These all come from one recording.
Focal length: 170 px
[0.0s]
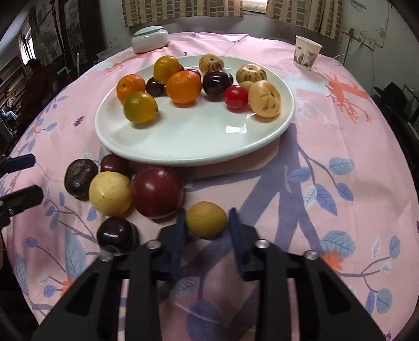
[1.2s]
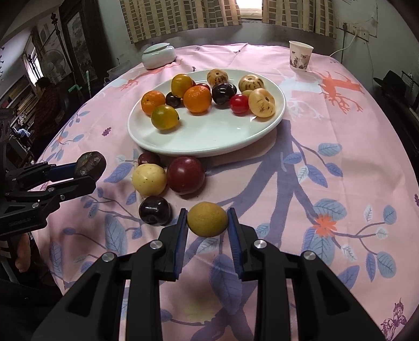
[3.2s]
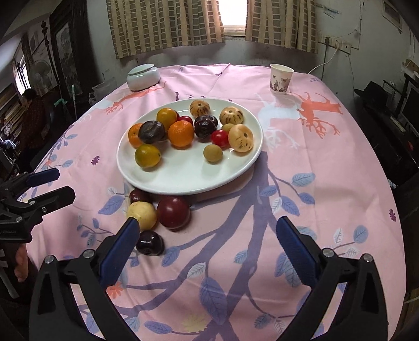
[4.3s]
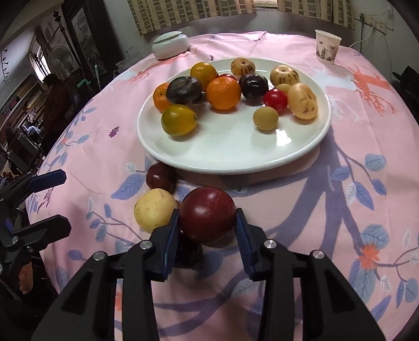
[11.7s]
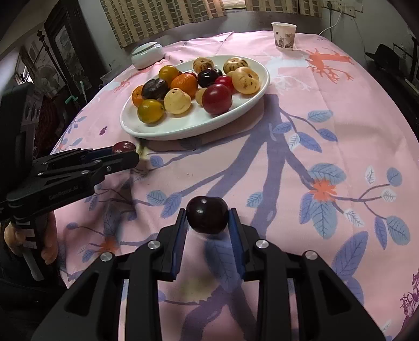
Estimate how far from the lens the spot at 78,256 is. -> I'd estimate 13.0 cm.
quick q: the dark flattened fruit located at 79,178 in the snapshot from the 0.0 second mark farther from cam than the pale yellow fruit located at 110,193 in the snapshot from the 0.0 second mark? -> Yes
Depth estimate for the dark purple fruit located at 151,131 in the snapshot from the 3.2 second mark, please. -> Looks like 24.6 cm.
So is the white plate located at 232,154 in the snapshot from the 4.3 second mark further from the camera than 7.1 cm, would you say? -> Yes
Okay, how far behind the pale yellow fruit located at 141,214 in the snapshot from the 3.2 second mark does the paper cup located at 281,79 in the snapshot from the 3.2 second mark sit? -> Looks like 20.8 cm.
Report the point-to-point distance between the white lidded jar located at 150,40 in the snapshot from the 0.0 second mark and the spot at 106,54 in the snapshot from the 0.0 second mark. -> Close to 70.2 cm.
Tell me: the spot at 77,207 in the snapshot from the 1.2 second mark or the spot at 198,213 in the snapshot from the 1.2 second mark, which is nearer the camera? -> The spot at 198,213 in the snapshot from the 1.2 second mark is the nearer one.
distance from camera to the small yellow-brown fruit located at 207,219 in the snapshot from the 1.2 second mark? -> Somewhere near 10.5 cm.
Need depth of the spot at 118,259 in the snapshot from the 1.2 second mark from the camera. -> Close to 6.3 cm.
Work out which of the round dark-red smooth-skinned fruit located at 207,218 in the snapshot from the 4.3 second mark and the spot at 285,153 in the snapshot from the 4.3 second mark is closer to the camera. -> Going with the round dark-red smooth-skinned fruit located at 207,218 in the snapshot from the 4.3 second mark.
